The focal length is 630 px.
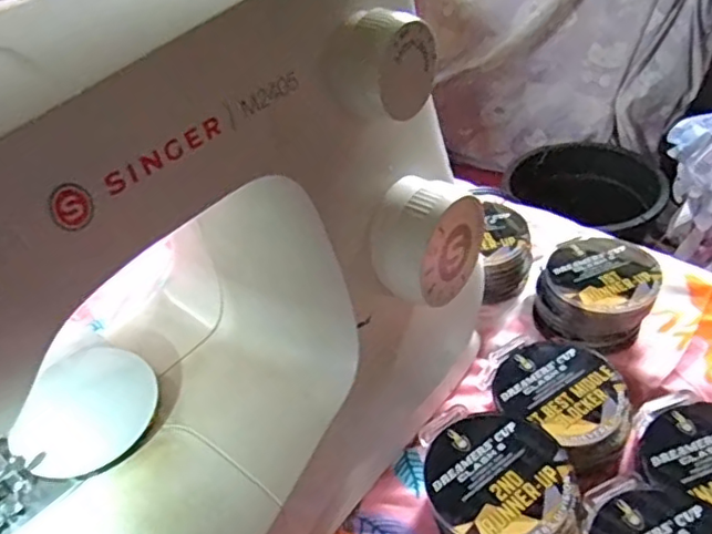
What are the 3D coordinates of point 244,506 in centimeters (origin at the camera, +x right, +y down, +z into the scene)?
(-5.2, 11.1, 29.2)

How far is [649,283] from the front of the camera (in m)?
0.420

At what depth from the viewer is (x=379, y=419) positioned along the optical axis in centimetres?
36.0

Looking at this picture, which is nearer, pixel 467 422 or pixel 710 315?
pixel 467 422

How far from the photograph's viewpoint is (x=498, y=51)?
149.0cm

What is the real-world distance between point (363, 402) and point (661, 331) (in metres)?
0.230

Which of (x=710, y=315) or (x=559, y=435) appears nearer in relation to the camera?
(x=559, y=435)

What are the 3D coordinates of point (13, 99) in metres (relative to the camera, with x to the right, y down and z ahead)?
(-0.105, -0.051, 0.195)

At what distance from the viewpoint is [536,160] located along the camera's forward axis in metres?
1.399

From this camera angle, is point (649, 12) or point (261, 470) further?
point (649, 12)

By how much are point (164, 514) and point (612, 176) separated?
1.219 meters

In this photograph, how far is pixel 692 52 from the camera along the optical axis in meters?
1.332

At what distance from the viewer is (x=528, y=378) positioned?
382 millimetres

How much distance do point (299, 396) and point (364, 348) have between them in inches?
1.65

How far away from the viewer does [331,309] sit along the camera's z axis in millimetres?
326

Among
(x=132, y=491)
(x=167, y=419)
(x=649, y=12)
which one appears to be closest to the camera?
(x=132, y=491)

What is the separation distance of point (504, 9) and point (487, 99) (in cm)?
21.4

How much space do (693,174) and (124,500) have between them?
0.926 m

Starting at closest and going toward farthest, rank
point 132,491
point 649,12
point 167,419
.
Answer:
1. point 132,491
2. point 167,419
3. point 649,12

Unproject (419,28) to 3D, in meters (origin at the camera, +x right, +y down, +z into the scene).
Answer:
(0.028, -0.104, 0.275)

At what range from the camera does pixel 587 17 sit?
1386 millimetres

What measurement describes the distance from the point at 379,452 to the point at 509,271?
173 millimetres

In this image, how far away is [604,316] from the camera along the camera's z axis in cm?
41.1
